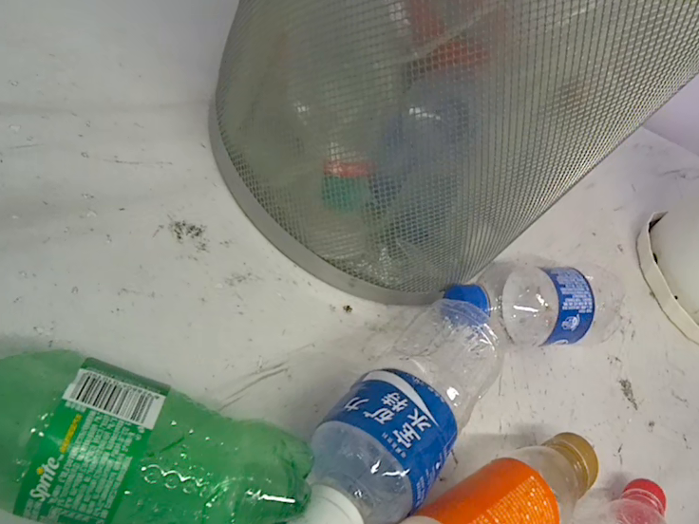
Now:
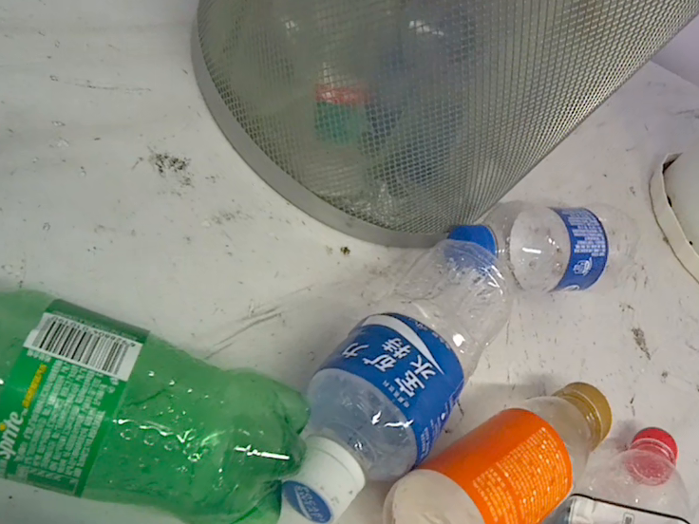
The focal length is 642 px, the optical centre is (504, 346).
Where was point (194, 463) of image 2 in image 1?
[208, 507]
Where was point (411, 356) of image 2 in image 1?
[408, 409]
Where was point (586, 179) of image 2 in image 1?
[576, 238]
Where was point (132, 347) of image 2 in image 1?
[156, 399]
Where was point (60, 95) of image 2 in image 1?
[90, 169]
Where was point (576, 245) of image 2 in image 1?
[564, 302]
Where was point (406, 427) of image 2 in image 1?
[402, 476]
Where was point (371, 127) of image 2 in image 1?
[374, 198]
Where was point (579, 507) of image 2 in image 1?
out of view
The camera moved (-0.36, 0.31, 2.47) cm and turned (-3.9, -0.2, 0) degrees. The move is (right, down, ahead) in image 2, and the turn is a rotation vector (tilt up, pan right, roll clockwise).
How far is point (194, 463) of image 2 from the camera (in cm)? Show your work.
In image 1: (208, 507)
Lens distortion: small, but non-square pixels can throw off triangulation
Depth by eye ≈ 23.4 cm
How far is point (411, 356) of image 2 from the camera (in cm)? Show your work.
In image 1: (408, 409)
Lens distortion: small
With the camera's turn undone = (408, 409) rotated by (3.9, 0.2, 0) degrees = (411, 365)
Shift in y = 365 − 356 = 9 px, too small to triangulate
Depth by eye ≈ 29.8 cm
